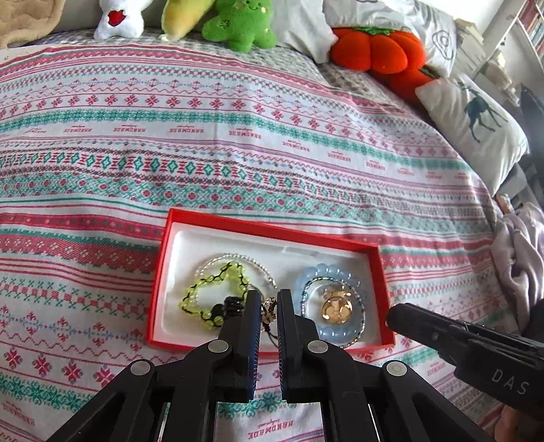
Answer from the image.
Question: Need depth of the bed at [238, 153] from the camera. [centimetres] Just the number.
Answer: 30.0

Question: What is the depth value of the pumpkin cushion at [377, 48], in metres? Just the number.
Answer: 0.584

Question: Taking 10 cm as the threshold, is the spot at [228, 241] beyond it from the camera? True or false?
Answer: true

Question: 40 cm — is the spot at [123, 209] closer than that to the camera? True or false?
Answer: true

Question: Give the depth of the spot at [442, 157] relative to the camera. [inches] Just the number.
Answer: 16.9

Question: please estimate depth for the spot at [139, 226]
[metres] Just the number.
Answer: 0.218

